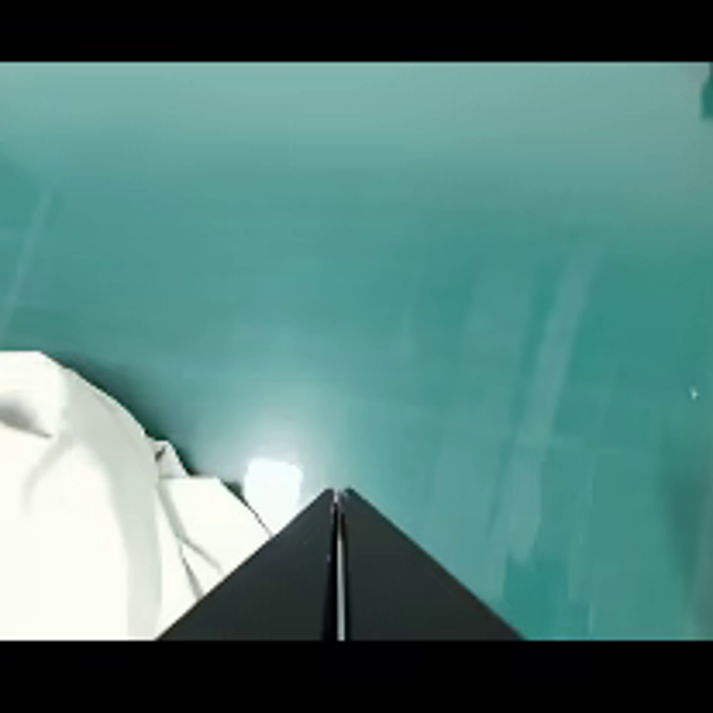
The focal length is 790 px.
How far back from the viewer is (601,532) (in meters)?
0.51

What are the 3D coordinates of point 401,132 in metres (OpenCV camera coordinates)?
(0.032, -0.164, 0.591)

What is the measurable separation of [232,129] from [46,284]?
18.8cm

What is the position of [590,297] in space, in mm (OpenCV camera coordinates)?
(156, -39, 544)

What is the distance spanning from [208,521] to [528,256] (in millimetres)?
282

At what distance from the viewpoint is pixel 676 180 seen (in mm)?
549

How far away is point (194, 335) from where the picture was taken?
1.884 ft

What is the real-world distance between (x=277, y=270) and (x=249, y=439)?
0.13 meters

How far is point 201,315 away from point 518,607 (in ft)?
0.98

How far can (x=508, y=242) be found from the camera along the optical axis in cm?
56.1

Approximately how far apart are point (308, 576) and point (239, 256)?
483mm

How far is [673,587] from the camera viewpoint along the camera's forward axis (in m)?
0.49

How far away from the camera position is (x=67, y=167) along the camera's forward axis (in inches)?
24.68

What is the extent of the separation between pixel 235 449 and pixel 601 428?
0.24 metres

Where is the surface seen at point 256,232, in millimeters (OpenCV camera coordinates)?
(-75, -92, 589)

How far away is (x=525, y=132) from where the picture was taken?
57.5 centimetres

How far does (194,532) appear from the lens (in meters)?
0.49

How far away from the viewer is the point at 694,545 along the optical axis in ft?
1.63
